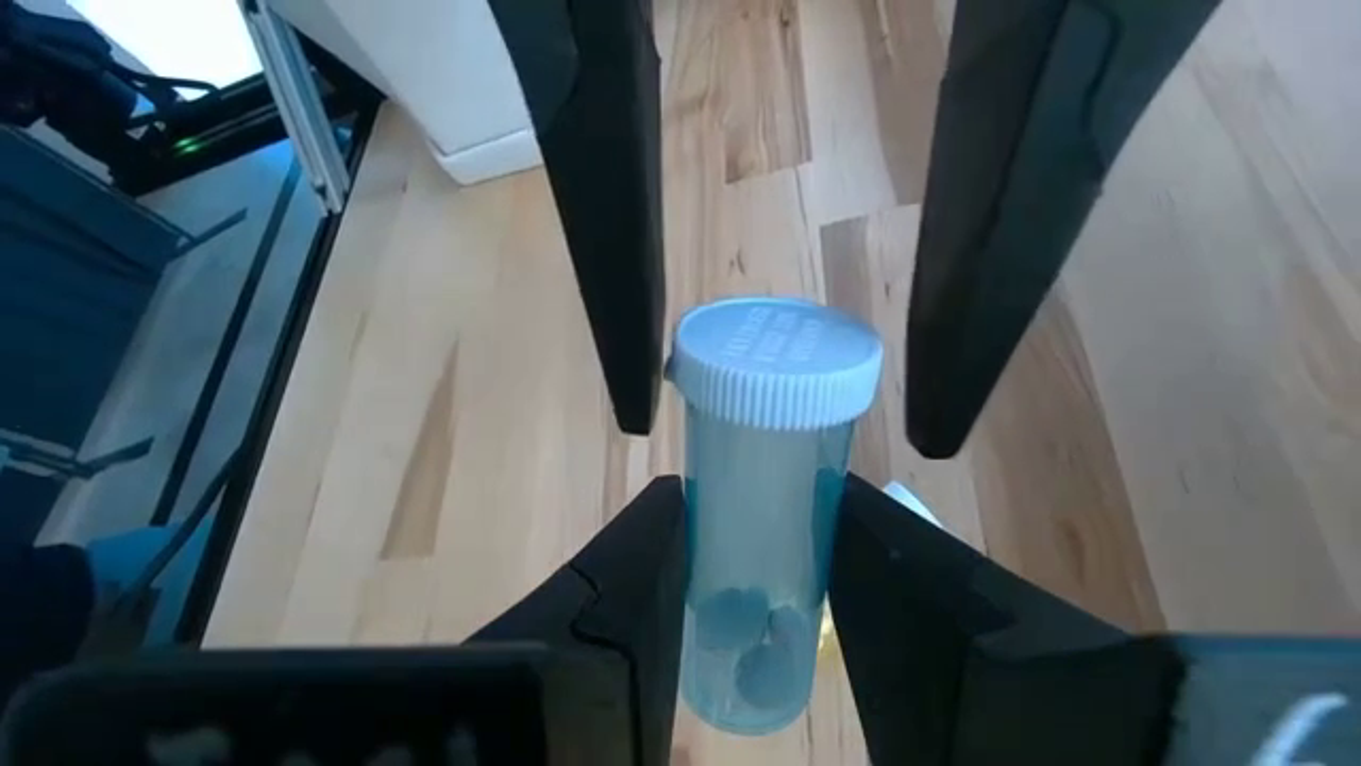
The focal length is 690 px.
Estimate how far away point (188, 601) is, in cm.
33.6
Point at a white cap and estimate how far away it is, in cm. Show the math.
Pixel: (777, 360)
Edge pixels: (668, 363), (881, 363)
Apparent size = 881 − 668 = 213 px
Actual size ≈ 2.6 cm
Depth = focal length × actual size / apparent size = 690 × 2.6 / 213 = 8.4 cm
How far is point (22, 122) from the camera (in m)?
0.527
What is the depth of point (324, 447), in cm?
35.9
